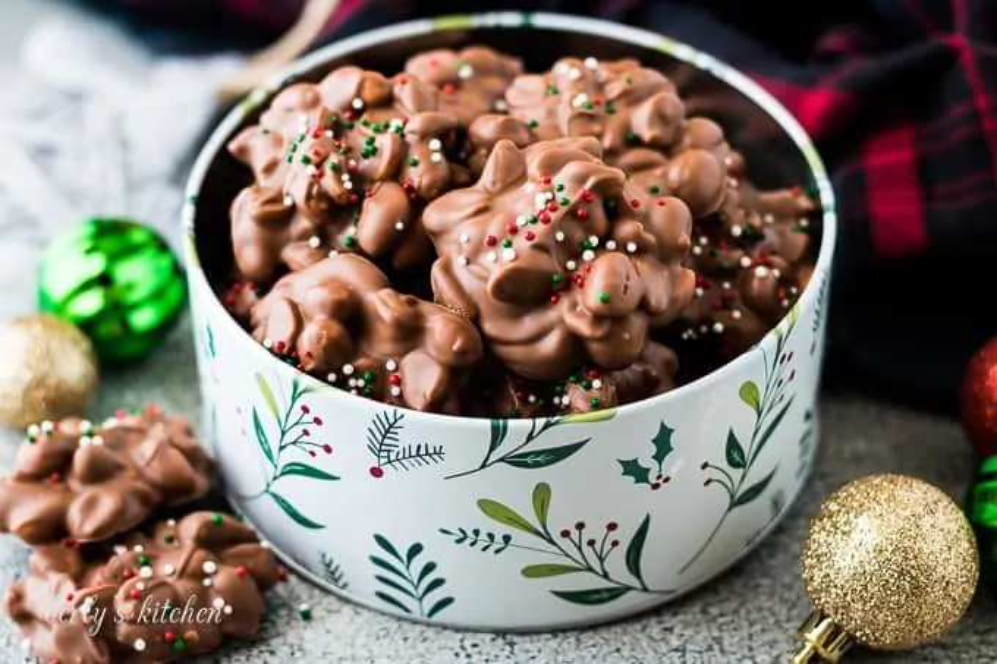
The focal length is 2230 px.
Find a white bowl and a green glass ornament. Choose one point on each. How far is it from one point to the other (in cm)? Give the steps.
White bowl: pixel (518, 475), depth ≈ 53.0 cm
Green glass ornament: pixel (113, 286), depth ≈ 63.1 cm
Offset across the image ≈ 12.3 cm
Depth offset = 63.1 - 53.0 = 10.1 cm
Straight-line distance = sqrt(offset across the image^2 + depth offset^2) = sqrt(12.3^2 + 10.1^2) = 15.9 cm
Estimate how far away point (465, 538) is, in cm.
54.4
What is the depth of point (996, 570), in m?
0.566
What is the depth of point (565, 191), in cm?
52.9
